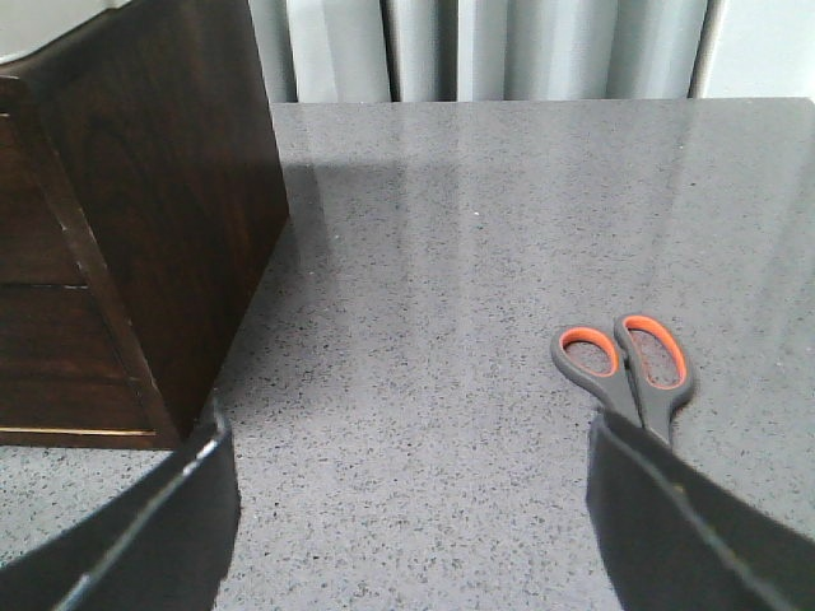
I need the distance between the fingertips and the scissors. Use centimeters. A rough figure will do. The scissors are 26 centimetres away.
I need the distance between the fingertips and the drawer near 55,336. Use centimeters. A rough figure will do. The drawer near 55,336 is 24 centimetres away.
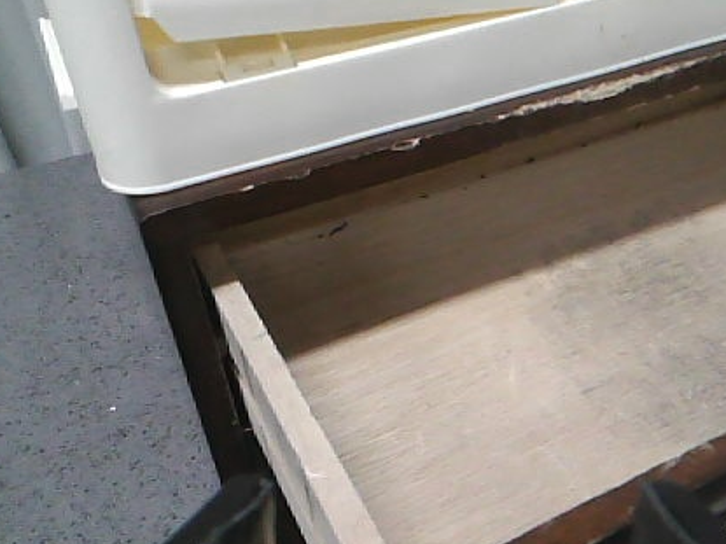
I need the distance between the fingertips and the drawer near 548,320. Use centimeters. A rough figure will do. The drawer is 23 centimetres away.
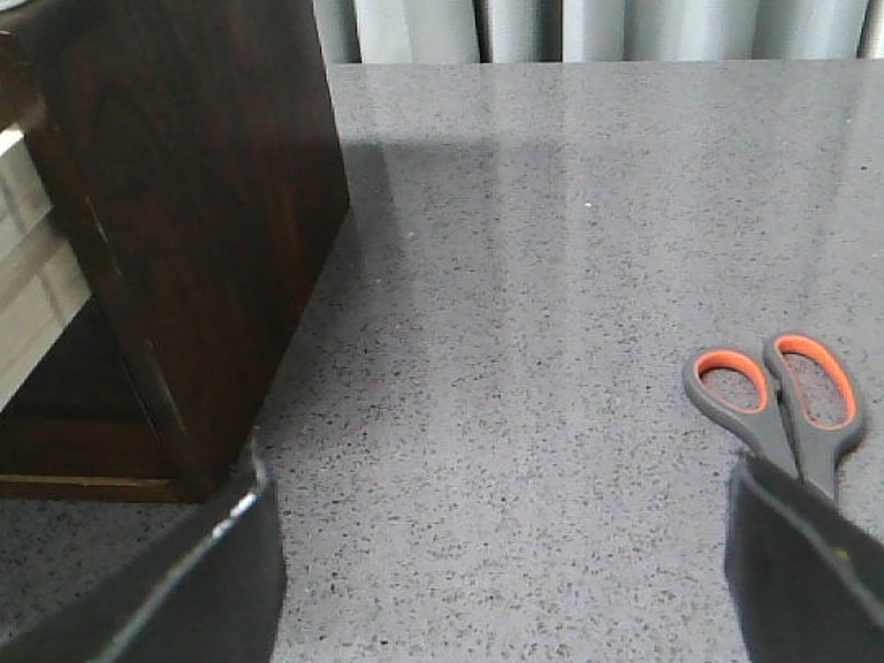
I need the distance between the fingertips and the scissors. Use centimeters. A rough figure will do. The scissors are 26 centimetres away.
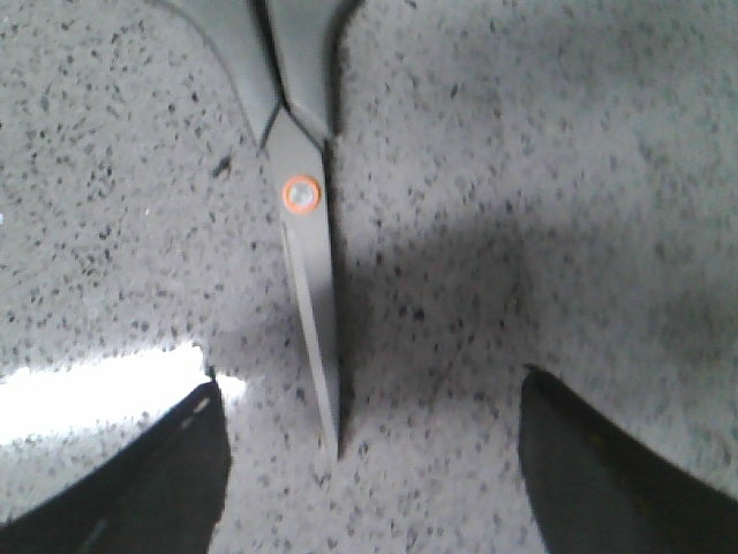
I need the distance between the fingertips and the scissors. Use centimeters. A rough figure will do. The scissors are 11 centimetres away.
